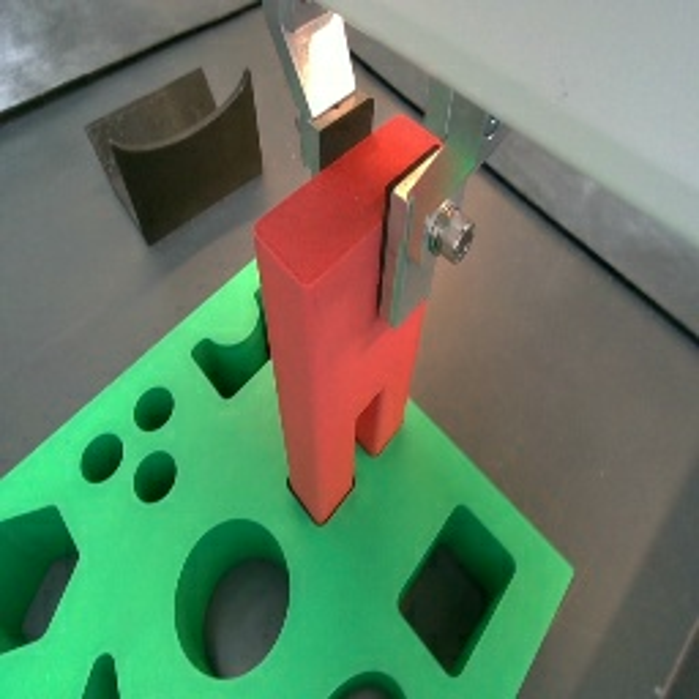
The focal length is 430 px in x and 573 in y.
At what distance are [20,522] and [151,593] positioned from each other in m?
0.079

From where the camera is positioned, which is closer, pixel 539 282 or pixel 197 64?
pixel 539 282

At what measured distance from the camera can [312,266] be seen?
0.115 meters

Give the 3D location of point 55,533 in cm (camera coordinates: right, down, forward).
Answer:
(-15.5, 7.4, 23.0)

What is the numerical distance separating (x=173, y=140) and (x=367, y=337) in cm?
26.2

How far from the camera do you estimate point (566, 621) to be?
0.241 metres

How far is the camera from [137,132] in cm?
40.2

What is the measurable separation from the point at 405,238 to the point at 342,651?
14.3 cm

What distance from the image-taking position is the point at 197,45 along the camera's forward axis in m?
0.521

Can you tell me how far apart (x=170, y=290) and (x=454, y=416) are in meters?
0.234

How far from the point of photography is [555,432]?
0.293 meters

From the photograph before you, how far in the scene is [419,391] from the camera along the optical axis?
307 millimetres

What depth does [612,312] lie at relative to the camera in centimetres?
34.0

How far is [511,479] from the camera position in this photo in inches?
10.96

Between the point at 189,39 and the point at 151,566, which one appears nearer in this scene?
the point at 151,566

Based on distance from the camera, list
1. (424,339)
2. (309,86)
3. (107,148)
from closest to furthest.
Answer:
(309,86)
(424,339)
(107,148)

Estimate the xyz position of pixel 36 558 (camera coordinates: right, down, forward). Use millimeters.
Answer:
(-168, 85, 234)

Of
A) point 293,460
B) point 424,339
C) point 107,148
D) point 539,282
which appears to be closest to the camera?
point 293,460

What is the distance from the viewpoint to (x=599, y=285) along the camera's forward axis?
1.159 feet

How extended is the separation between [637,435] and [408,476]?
183mm

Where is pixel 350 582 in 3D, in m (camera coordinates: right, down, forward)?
(0.005, 0.082, 0.202)

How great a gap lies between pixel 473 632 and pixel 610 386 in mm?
177

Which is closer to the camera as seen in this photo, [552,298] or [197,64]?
[552,298]
